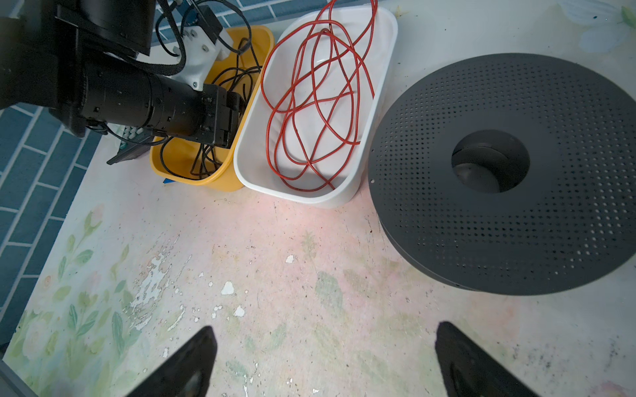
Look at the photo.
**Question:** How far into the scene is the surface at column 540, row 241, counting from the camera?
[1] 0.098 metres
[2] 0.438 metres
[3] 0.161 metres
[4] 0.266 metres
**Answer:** 3

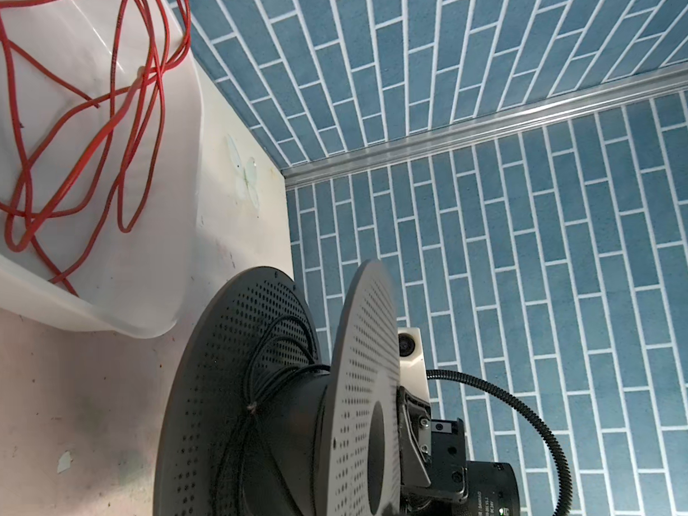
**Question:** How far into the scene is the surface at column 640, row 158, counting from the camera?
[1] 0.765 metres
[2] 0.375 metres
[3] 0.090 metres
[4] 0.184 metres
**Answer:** 1

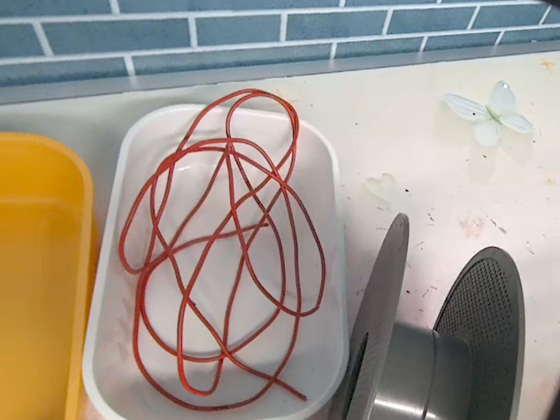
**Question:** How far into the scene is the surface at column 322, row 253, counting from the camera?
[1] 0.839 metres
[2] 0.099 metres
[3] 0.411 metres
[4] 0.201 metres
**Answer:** 3

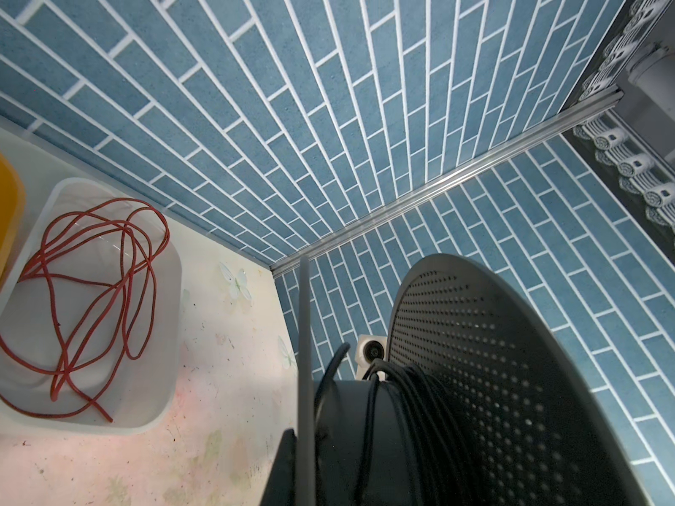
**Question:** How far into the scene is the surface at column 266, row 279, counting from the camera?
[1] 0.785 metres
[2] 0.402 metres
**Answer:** 1

